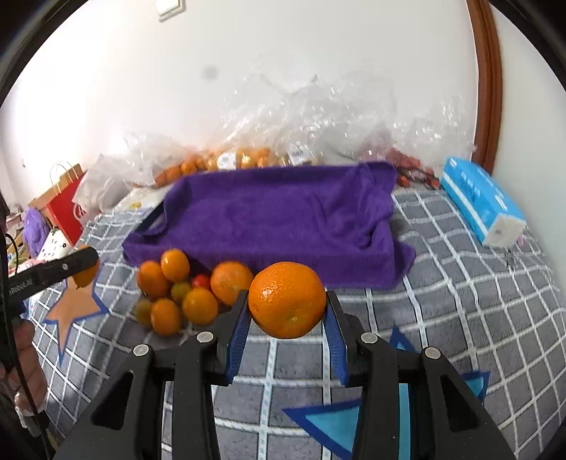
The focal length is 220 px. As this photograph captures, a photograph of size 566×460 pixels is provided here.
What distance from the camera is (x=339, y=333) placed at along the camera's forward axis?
0.257 ft

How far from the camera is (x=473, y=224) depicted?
21.9 cm

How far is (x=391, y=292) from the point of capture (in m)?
0.187

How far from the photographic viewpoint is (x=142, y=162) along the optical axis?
0.361 meters

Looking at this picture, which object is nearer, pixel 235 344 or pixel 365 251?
pixel 235 344

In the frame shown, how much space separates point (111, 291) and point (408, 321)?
34.5cm

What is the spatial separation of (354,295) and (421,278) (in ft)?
0.244

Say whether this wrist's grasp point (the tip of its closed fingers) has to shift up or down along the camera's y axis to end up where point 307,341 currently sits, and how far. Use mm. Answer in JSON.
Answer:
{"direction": "down", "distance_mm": 45}

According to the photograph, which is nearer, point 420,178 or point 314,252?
point 314,252

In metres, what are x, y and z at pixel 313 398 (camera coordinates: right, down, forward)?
(0.019, 0.111, 0.125)

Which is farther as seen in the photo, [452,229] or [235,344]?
[452,229]

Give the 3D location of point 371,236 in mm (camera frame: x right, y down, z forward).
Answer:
(95, -6, 233)

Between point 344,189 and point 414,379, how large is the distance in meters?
0.281

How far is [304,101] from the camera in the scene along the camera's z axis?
37.2 centimetres

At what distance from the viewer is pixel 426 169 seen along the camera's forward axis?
1.131 feet

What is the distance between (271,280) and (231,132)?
1.442 ft

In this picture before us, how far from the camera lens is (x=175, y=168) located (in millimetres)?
464

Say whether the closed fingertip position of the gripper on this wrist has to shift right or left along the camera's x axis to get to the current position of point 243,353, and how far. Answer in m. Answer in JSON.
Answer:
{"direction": "left", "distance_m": 0.036}

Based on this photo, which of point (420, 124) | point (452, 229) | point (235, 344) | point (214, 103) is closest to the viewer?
point (235, 344)

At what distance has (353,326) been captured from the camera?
83mm

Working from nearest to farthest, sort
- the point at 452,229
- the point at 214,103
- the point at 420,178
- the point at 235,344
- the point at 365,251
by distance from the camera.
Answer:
1. the point at 235,344
2. the point at 365,251
3. the point at 452,229
4. the point at 420,178
5. the point at 214,103

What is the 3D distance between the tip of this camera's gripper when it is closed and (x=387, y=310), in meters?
0.102

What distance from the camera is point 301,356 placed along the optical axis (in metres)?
0.153

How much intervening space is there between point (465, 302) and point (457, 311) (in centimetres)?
2.0

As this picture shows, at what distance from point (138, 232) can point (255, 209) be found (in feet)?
0.596

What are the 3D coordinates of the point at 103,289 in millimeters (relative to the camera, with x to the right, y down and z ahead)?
(-256, 67, 219)

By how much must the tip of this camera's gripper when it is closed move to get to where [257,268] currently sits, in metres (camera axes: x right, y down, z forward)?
(-0.029, -0.011, 0.075)
